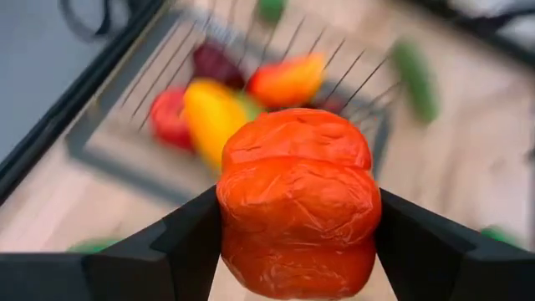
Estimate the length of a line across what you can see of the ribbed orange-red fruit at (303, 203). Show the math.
Physical size ≈ 4.8 cm
Edges: (219, 203), (380, 203)
Apparent size = 380 − 219 = 161 px
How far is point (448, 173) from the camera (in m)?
0.455
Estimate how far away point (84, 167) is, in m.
0.333
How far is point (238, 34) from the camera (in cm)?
44.6
